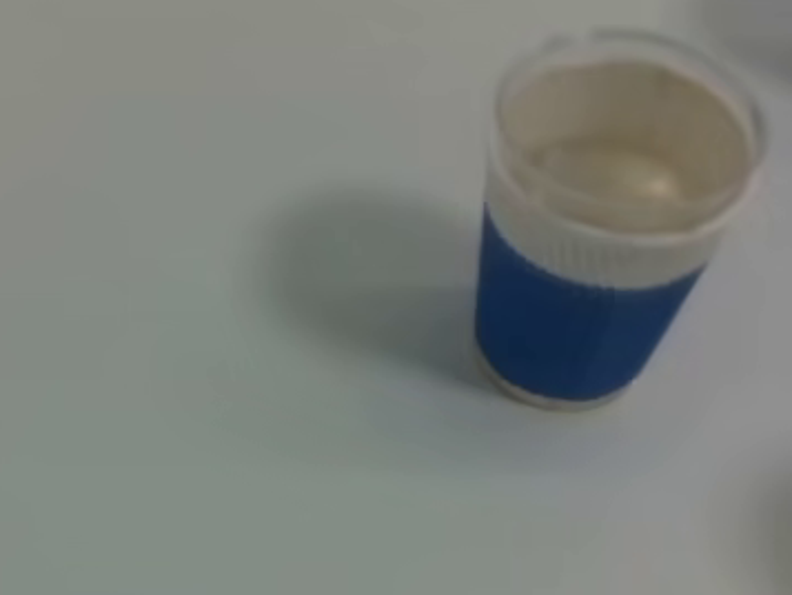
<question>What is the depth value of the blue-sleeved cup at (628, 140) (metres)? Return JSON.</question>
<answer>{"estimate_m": 0.372}</answer>
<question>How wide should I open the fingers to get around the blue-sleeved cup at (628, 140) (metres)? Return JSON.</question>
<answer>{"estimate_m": 0.061}</answer>
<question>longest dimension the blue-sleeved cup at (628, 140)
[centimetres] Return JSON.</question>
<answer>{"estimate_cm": 11.2}</answer>
